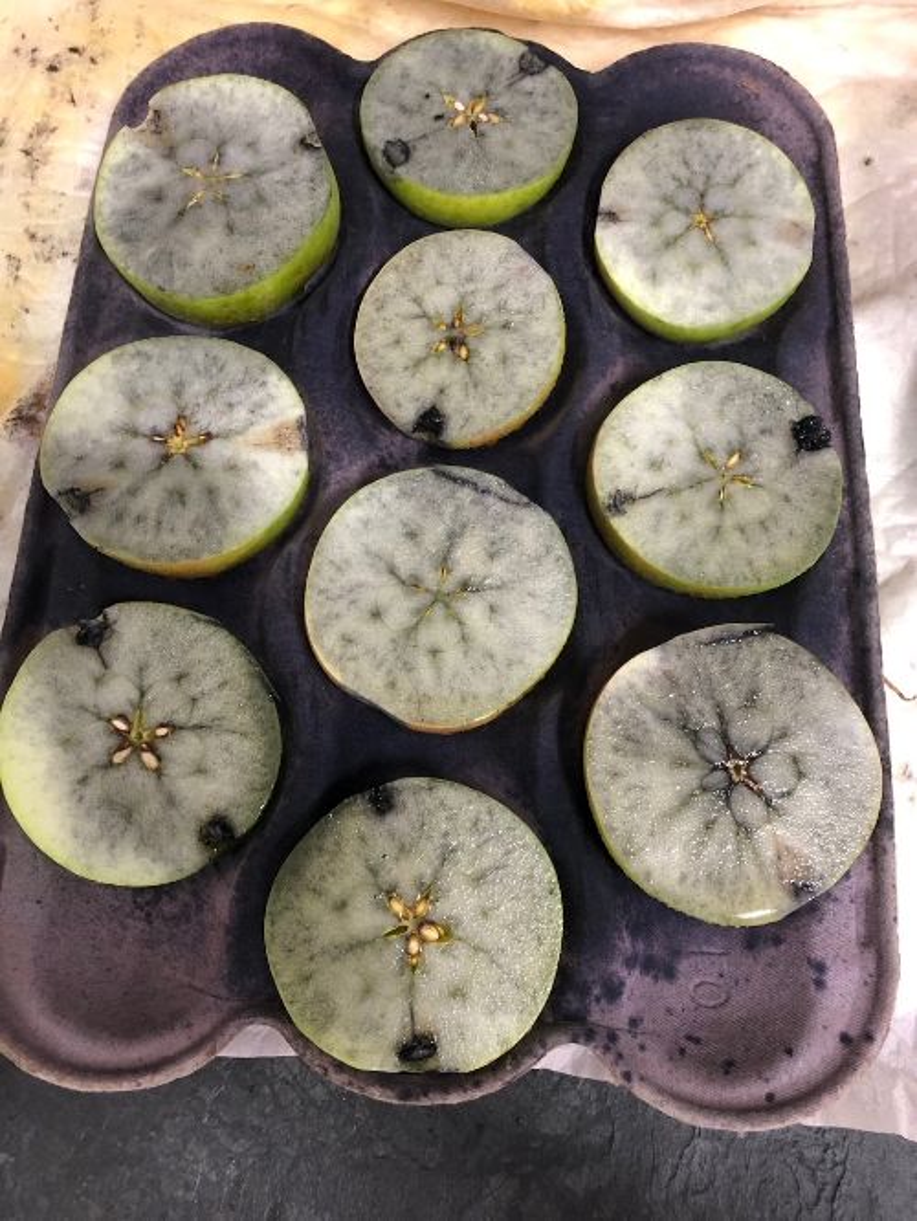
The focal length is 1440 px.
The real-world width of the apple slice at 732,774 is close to 7.5cm.
